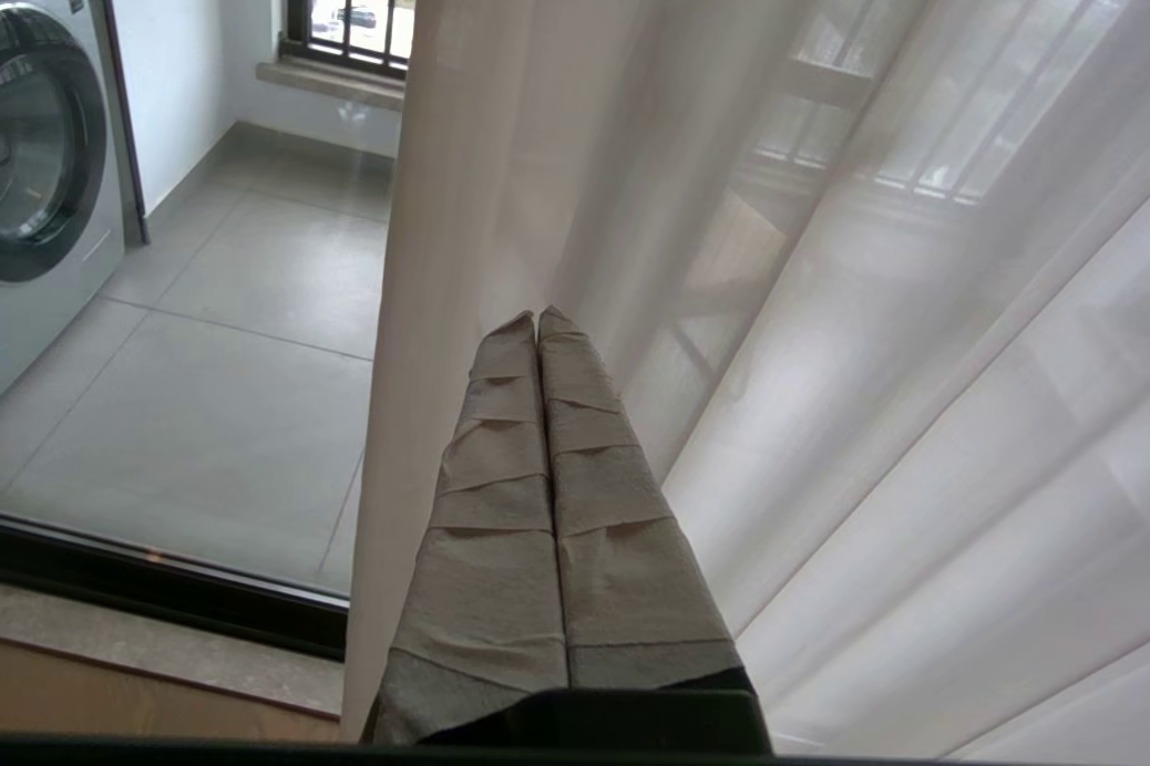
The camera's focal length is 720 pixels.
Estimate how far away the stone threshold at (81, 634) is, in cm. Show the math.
Actual span ≈ 7.9 cm
Edge pixels: (76, 658), (88, 605)
Apparent span = √((88 − 76)² + (658 − 605)²) = 54 px
Distance from the camera = focal length × actual span ÷ apparent span = 720 × 7.9 ÷ 54 = 105.3 cm
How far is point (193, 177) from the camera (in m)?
1.909
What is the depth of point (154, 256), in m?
1.709
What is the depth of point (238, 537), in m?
1.279
